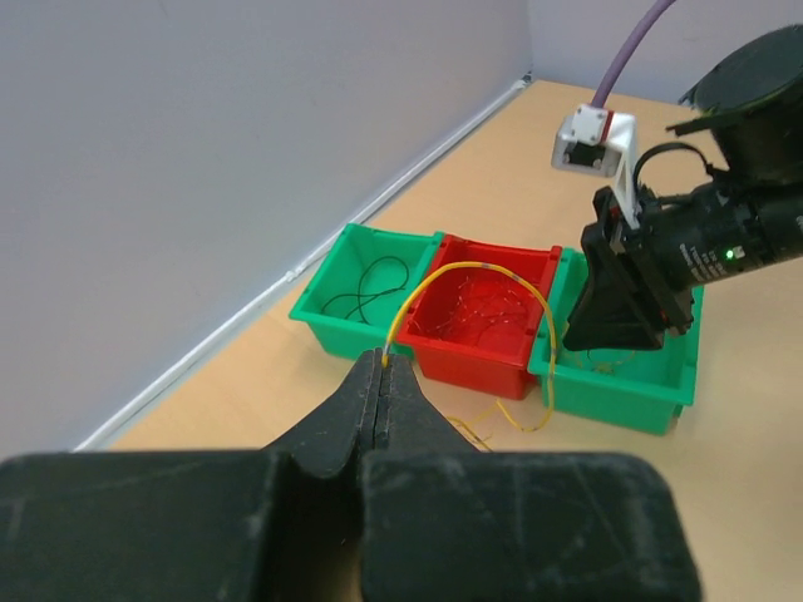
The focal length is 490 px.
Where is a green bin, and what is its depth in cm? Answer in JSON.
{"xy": [372, 269], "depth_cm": 57.9}
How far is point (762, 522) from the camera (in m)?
0.352
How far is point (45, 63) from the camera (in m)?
0.384
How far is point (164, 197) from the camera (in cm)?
50.1
